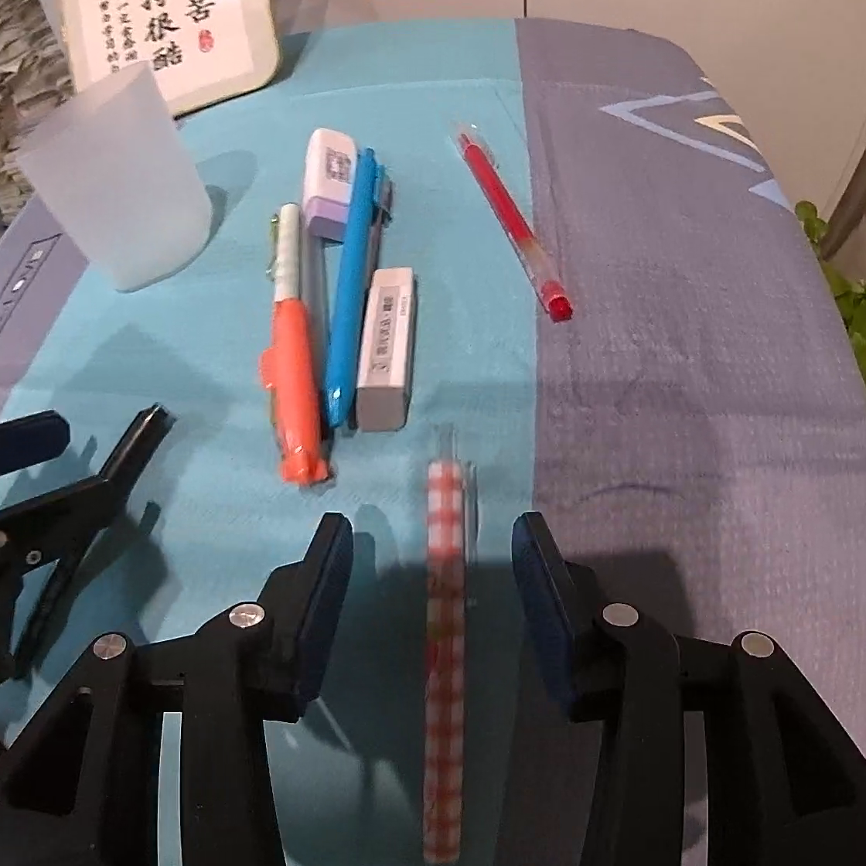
> Which has less clearance from the photo's bottom edge, the orange marker at x=298, y=392 or the red checked pen at x=446, y=632?
the red checked pen
> Does the blue pen at x=352, y=284 fall short of being as far from the camera as the red checked pen at x=446, y=632?
no
> After swapping the red checked pen at x=446, y=632 with the orange marker at x=298, y=392, is the orange marker at x=298, y=392 on the right or left side of the red checked pen at x=446, y=632, as seen by the camera?
right
> A time-of-flight sensor at the camera times light round trips. Which gives the longer round trip: the blue pen at x=352, y=284 or the red checked pen at x=446, y=632?
the blue pen
> In pixel coordinates where y counts downward from the top row, which of the orange marker at x=298, y=392 or the red checked pen at x=446, y=632 has the larger y value?
the red checked pen
